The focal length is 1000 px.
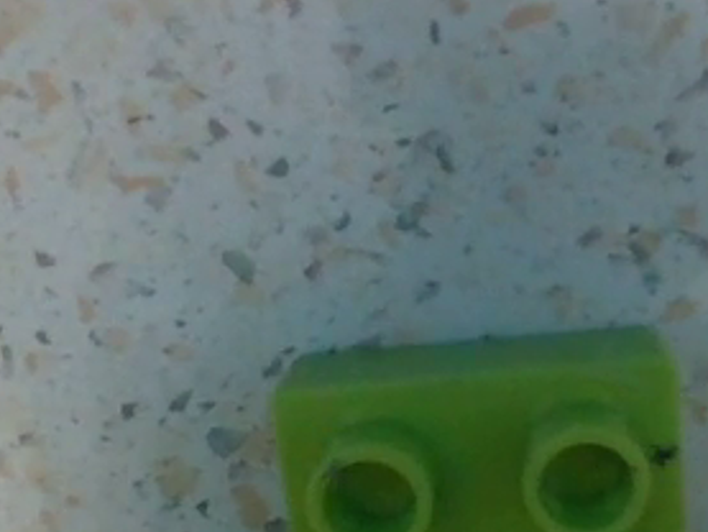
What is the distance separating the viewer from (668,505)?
7.3cm

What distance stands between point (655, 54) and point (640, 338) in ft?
0.074

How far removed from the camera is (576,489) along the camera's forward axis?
73 mm

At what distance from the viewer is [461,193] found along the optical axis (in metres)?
0.082

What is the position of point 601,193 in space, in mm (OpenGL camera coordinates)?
(20, 6, -80)

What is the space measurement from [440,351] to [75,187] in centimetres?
3.3

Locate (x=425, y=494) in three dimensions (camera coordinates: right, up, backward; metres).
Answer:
(0.005, -0.017, -0.072)

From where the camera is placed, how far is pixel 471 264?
0.083 m

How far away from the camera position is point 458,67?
3.13 inches

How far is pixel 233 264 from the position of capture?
8.6 cm

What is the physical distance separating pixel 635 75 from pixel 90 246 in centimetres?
4.7

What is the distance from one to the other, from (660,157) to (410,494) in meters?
0.033

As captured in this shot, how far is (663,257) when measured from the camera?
0.262ft

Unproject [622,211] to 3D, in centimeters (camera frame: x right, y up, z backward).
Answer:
(2.2, 0.5, -8.0)

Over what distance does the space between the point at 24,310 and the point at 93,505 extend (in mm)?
18

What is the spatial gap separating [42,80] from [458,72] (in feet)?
0.110

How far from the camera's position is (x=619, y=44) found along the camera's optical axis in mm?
77

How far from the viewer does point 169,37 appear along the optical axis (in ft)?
0.271
